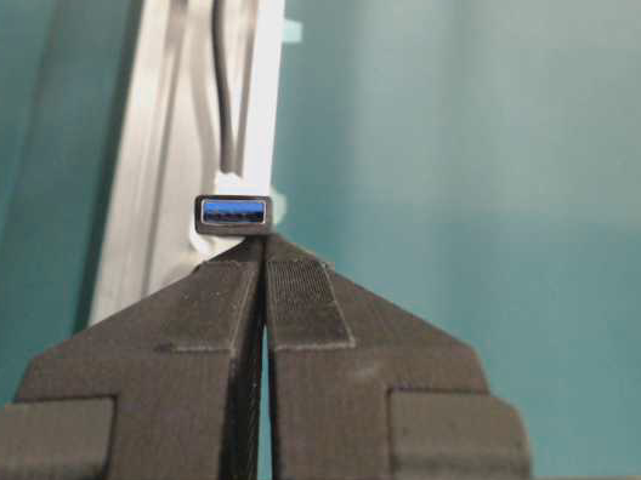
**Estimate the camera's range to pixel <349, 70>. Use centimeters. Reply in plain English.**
The depth of pixel <349, 70> is 35.5 centimeters.

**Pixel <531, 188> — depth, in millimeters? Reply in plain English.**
The range from the camera to pixel <531, 188> is 347 millimeters.

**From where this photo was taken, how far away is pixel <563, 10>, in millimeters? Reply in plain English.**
From the lens, pixel <563, 10> is about 391 millimeters away.

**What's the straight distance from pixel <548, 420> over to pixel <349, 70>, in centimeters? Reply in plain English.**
distance from pixel <548, 420> to pixel <349, 70> is roughly 17.3 centimeters

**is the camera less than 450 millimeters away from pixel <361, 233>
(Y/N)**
Y

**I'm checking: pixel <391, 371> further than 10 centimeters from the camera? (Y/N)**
N

